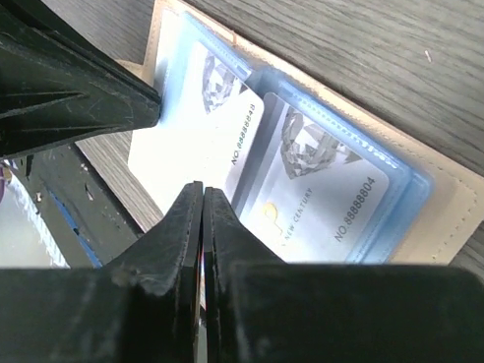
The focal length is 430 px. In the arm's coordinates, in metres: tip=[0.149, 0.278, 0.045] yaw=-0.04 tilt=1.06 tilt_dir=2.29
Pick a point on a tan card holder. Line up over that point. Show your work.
Tan card holder: at (460, 203)
Going straight down, the gripper lands at: (250, 182)
Error right in the picture ≈ 0.072 m
Error up in the picture ≈ 0.010 m (as if seen from straight overhead; perspective puts the point's pixel below the landing spot)
Picture right, in the arm's axes = (cos(yaw), sin(yaw)) = (cos(-0.04), sin(-0.04)) = (0.999, -0.040)
Picture up, in the arm's axes = (-sin(yaw), cos(yaw)) = (0.040, 0.999)
Move = error right × picture right + error up × picture up = 0.072 × (0.999, -0.040) + 0.010 × (0.040, 0.999) = (0.072, 0.007) m
Goal = tip + move = (0.149, 0.278) + (0.072, 0.007) = (0.221, 0.285) m
Length of the move = √(0.072² + 0.007²) = 0.072 m
Lined up already (within 0.02 m)? 0.072 ≥ 0.02, so no
